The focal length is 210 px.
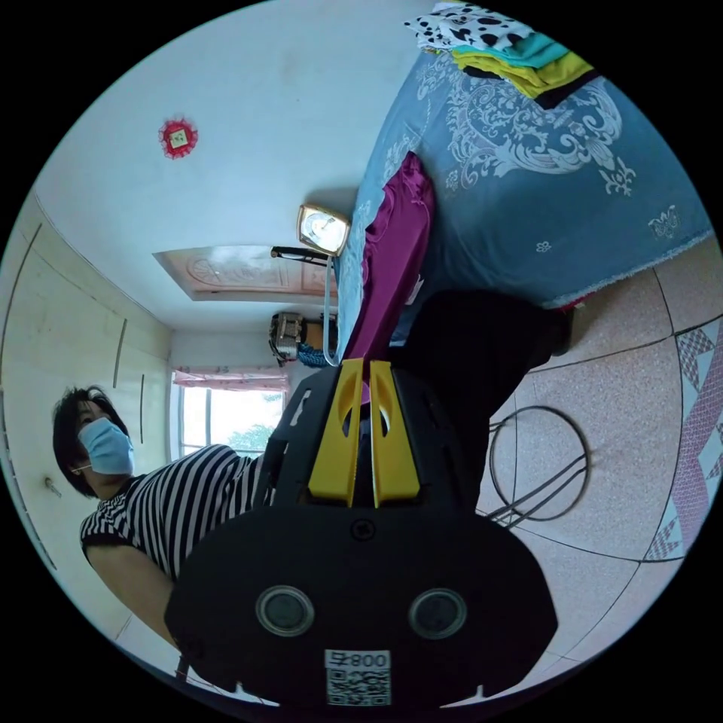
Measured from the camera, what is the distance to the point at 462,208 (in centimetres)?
28.0

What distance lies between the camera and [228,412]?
3.505 meters

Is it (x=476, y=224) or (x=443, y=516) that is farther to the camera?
(x=476, y=224)

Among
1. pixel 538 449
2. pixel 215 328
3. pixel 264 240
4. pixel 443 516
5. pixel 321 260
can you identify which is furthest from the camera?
pixel 215 328

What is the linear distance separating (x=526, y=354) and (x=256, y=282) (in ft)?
9.091

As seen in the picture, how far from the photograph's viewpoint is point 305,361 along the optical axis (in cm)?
350.3

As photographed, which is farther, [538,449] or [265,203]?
[265,203]

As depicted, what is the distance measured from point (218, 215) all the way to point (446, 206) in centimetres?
172.5

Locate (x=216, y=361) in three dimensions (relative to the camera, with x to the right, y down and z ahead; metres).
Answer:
(-2.728, -0.127, 3.334)

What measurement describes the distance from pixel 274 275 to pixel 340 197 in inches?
54.10

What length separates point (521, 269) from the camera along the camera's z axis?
278 mm

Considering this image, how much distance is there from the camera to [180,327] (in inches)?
122.50

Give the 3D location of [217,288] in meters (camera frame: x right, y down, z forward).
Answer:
(-1.989, -1.063, 2.328)

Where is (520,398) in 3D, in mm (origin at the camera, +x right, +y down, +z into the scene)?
(638, 123, 722)

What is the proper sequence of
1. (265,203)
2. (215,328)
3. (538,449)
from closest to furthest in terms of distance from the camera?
(538,449) → (265,203) → (215,328)

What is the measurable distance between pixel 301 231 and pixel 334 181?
50.4 cm

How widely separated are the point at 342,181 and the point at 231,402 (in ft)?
12.876

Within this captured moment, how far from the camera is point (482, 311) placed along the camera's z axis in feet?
1.236

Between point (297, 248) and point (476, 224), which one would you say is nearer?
point (476, 224)

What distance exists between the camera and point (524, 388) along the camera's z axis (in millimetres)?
708

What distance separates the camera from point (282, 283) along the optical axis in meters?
2.410

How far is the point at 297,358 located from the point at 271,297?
1152mm

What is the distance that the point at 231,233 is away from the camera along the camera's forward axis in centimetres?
135.6
